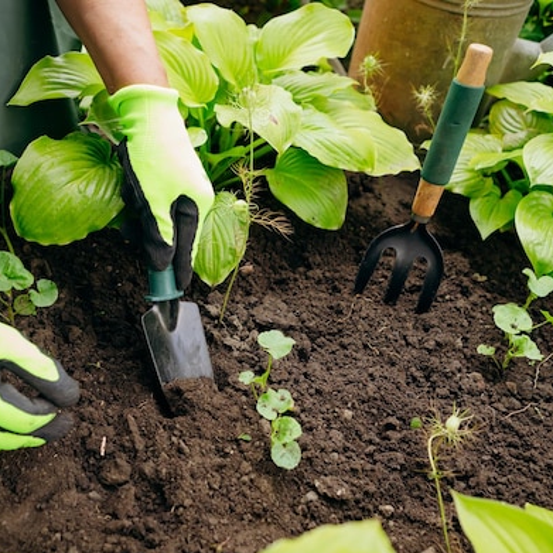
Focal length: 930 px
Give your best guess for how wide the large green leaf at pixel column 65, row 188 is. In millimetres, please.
104 millimetres.
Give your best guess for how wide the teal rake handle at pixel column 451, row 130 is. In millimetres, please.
28 millimetres.
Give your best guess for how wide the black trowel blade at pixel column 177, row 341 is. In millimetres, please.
52 millimetres.
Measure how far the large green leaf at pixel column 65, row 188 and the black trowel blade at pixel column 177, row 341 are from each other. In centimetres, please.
18.0 centimetres.
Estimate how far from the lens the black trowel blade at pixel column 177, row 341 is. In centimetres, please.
84.0 centimetres.
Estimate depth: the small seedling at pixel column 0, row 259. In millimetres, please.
797 millimetres.
